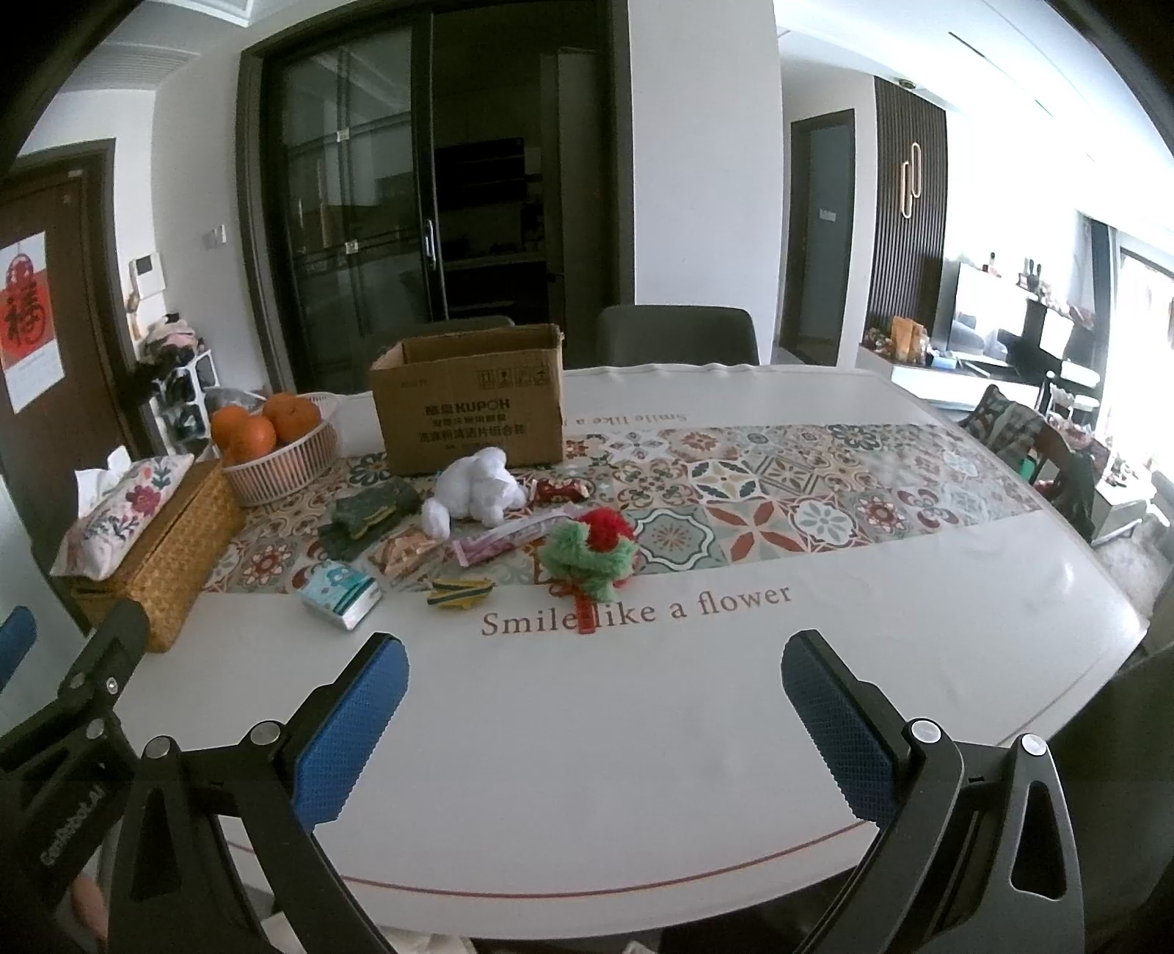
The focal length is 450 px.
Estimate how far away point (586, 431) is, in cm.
64.9
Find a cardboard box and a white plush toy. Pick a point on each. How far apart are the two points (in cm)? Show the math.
Cardboard box: pixel (450, 395), depth: about 50.0 cm
White plush toy: pixel (478, 488), depth: about 45.7 cm
Difference across the image: about 12.1 cm
Depth difference = 50.0 - 45.7 = 4.3 cm
Straight-line distance = sqrt(difference across the image^2 + depth difference^2) = sqrt(12.1^2 + 4.3^2) = 12.8 cm
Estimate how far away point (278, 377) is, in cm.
154.4
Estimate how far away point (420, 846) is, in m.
0.210
